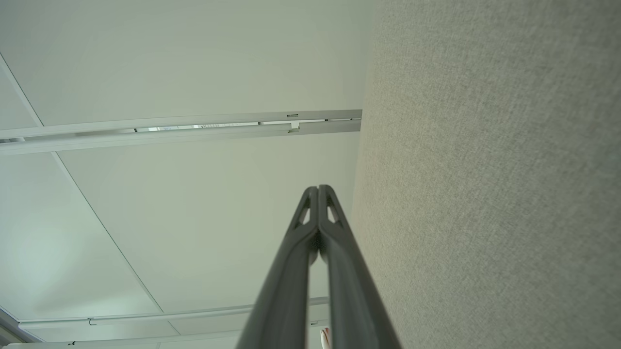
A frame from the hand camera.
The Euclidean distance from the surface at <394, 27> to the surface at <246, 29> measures 45 cm.
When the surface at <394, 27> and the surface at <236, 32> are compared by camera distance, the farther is the surface at <236, 32>.
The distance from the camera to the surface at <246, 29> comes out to 60 cm.
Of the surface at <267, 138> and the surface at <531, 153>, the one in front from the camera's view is the surface at <531, 153>.
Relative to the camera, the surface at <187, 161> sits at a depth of 74 cm.
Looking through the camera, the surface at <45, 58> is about 56 cm away.
